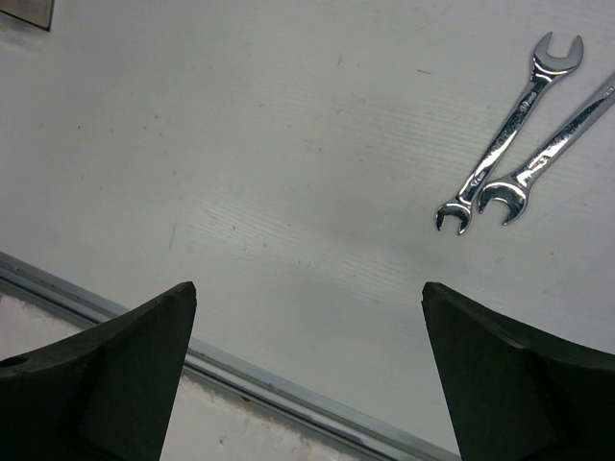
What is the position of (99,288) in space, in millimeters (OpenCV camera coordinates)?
(-213, 56, 376)

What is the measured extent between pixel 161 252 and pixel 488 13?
323 millimetres

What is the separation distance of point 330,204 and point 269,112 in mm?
89

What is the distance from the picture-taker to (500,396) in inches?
3.47

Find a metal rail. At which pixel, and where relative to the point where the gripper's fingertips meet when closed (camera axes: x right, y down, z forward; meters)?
[288, 389], offset (-0.019, 0.114, 0.183)

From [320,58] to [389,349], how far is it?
0.234m

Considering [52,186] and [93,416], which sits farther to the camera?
[52,186]

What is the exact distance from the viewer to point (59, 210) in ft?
1.239

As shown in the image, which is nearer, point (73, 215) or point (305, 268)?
point (305, 268)

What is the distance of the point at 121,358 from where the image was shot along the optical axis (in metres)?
0.091

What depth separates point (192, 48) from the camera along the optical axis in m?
0.317

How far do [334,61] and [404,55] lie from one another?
2.02 inches

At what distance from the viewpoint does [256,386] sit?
13.41 inches

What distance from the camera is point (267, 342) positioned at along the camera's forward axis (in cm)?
33.1

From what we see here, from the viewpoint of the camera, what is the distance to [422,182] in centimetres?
27.9

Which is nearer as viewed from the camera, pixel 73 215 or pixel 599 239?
pixel 599 239

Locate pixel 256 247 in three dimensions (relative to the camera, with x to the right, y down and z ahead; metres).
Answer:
(-0.048, 0.012, 0.322)

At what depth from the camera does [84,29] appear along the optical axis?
1.127 ft
